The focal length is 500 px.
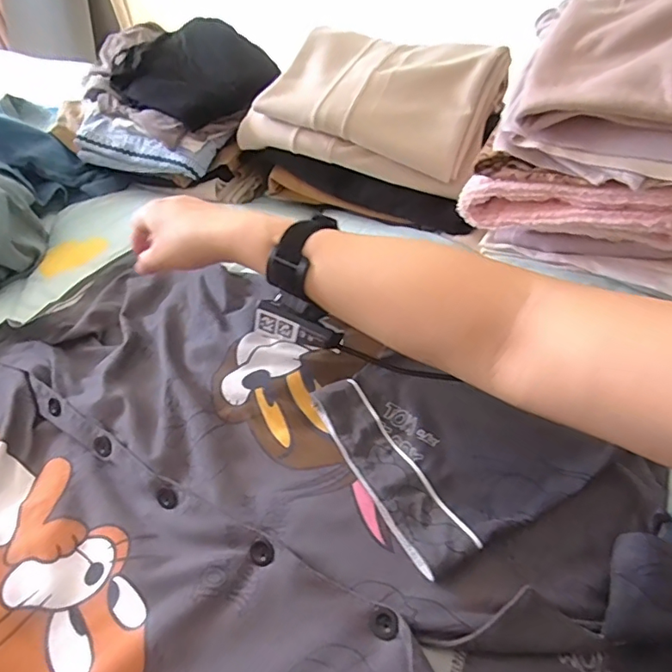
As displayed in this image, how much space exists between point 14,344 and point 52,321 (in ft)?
0.137

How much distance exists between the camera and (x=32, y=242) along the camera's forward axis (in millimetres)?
647

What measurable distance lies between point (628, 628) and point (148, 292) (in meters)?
0.511

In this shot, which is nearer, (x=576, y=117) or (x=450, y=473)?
(x=450, y=473)

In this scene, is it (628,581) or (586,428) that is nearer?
(586,428)

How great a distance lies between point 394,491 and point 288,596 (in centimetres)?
9.8

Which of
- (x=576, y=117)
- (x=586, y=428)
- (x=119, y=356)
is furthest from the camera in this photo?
(x=119, y=356)

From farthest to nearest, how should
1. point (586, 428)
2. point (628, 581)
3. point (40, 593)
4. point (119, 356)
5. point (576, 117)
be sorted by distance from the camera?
1. point (119, 356)
2. point (576, 117)
3. point (40, 593)
4. point (628, 581)
5. point (586, 428)

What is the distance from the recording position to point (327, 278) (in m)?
0.349

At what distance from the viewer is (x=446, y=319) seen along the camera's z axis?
0.310 m

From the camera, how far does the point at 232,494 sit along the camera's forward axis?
37.4cm

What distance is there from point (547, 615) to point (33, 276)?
0.635 metres

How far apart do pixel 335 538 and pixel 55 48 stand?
2310mm

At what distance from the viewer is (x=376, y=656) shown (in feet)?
0.979

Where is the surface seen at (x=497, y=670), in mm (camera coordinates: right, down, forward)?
(94, 194, 292)

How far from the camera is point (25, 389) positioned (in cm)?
46.4

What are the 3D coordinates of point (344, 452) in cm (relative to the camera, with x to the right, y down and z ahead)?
(0.7, 9.0, 39.0)

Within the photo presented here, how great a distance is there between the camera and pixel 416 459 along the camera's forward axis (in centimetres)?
37.6

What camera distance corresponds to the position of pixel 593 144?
1.361ft

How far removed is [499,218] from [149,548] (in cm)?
42.9

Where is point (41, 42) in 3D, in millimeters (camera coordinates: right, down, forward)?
(-1149, -1146, 1965)

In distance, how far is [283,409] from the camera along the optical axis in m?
0.427

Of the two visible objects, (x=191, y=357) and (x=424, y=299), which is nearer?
(x=424, y=299)
